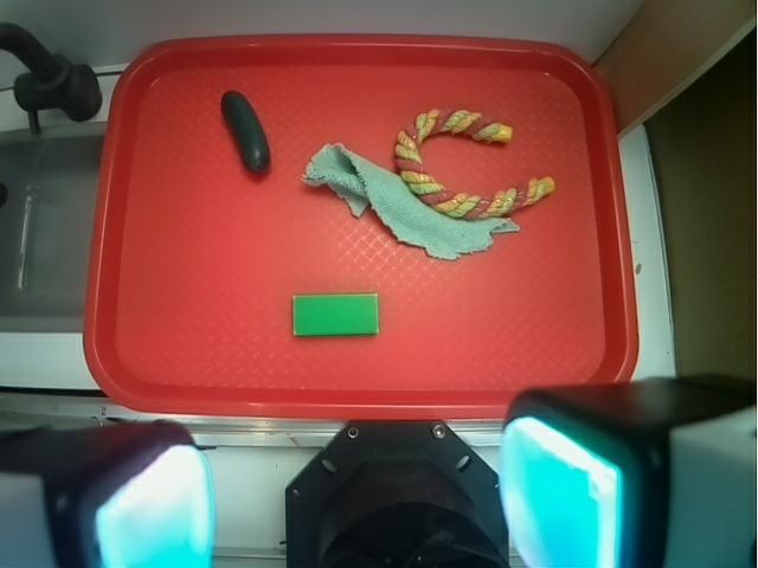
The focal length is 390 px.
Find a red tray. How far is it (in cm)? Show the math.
Pixel: (355, 397)
Edge pixels: (94, 227), (627, 227)
Size in pixels = 627 - 94 = 533 px
Actual size ≈ 39.7 cm
Distance from the camera = focal length · actual size / size in pixels = 390 · 39.7 / 533 = 29.0 cm
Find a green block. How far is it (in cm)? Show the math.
Pixel: (335, 315)
Edge pixels: (293, 315), (378, 315)
Size in pixels = 378 - 293 = 85 px
Actual size ≈ 6.0 cm
Distance from the camera = focal length · actual size / size in pixels = 390 · 6.0 / 85 = 27.5 cm
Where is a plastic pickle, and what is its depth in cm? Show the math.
Pixel: (245, 130)
Edge pixels: (234, 137), (261, 126)
Size in pixels = √((261 - 234)² + (137 - 126)²) = 29 px
Actual size ≈ 2.2 cm
Distance from the camera = focal length · actual size / size in pixels = 390 · 2.2 / 29 = 29.6 cm
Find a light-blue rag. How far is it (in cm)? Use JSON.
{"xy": [403, 213], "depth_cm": 28.3}
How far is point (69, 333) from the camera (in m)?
0.289
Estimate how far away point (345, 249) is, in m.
0.290
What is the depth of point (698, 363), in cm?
27.7
